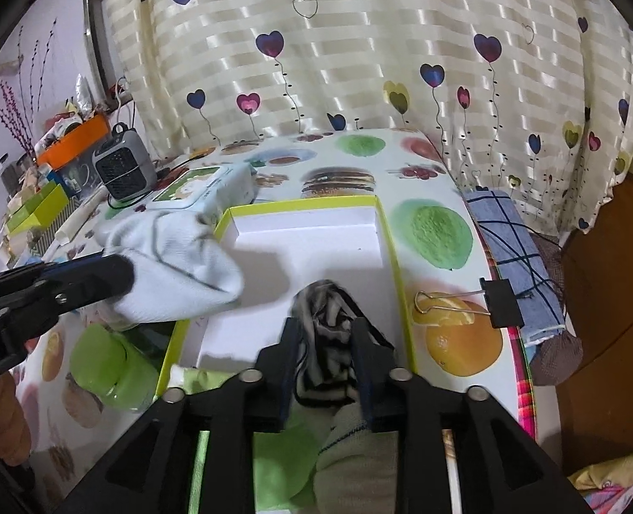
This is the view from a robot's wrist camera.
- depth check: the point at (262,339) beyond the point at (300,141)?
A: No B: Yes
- A
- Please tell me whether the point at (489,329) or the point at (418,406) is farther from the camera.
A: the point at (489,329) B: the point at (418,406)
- A
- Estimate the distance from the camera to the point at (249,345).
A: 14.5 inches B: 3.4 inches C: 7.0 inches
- C
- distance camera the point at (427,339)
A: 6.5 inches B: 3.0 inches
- A
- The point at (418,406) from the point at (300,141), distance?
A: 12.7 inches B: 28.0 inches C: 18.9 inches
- C
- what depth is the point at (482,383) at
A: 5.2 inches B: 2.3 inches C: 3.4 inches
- A
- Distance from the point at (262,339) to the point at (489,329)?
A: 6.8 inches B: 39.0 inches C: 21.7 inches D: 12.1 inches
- A
